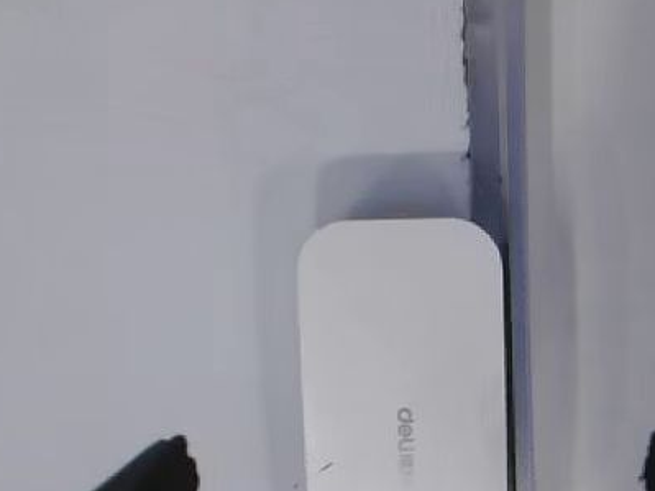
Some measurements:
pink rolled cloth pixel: not found
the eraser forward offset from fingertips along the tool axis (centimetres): 10.8
